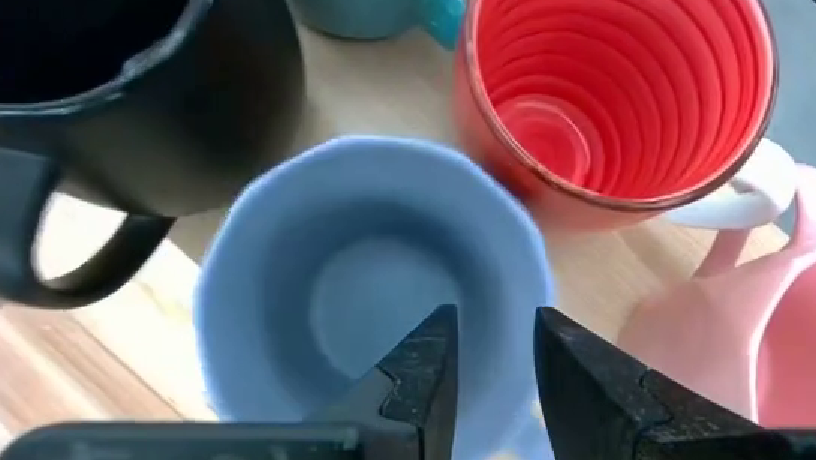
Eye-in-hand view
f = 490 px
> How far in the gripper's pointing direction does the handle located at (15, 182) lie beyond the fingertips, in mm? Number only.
17
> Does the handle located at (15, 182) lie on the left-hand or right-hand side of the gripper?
left
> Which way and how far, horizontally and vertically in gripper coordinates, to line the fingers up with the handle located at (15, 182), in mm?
left: 115, up: 29
